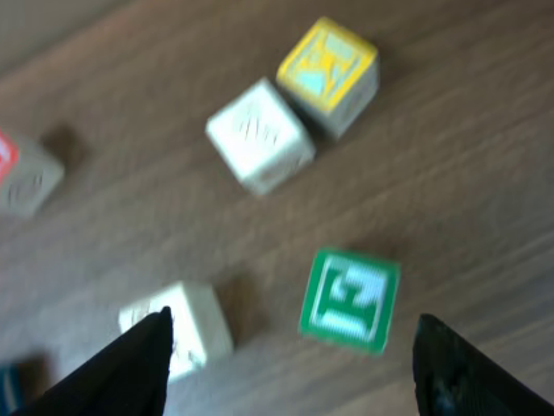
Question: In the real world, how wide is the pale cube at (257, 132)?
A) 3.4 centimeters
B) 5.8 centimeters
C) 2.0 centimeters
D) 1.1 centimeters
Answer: A

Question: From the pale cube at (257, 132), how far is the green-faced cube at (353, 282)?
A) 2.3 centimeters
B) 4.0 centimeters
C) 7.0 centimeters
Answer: C

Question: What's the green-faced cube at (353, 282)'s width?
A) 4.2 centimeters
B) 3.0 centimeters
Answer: B

